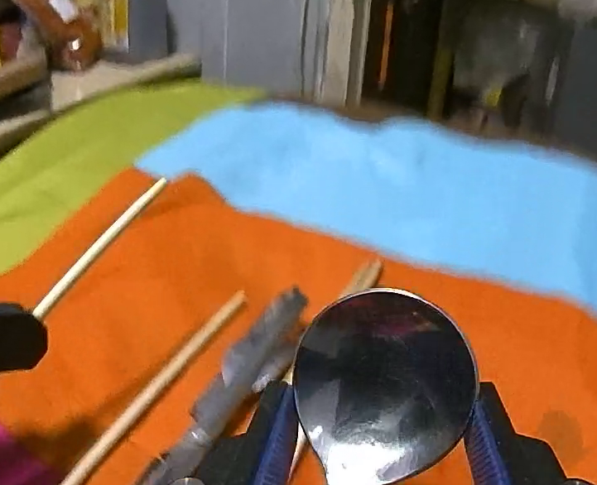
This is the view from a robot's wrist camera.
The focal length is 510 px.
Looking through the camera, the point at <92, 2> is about 0.776 metres away.
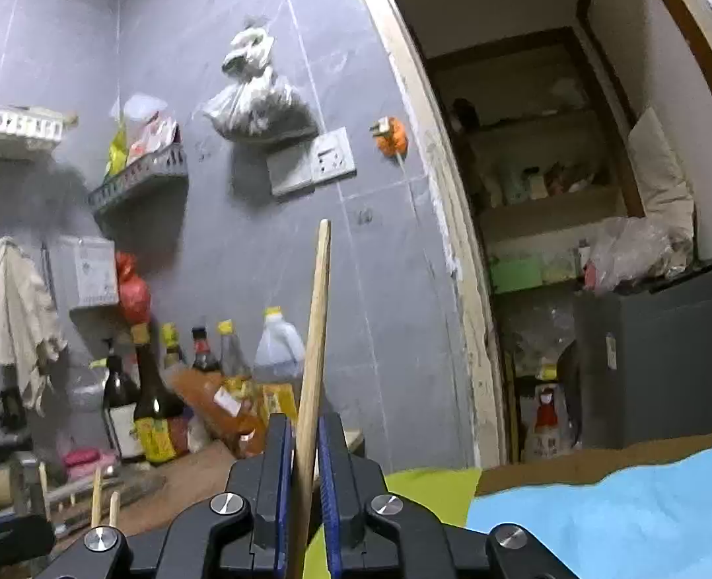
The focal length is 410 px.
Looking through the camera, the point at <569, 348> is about 1.446 metres away.
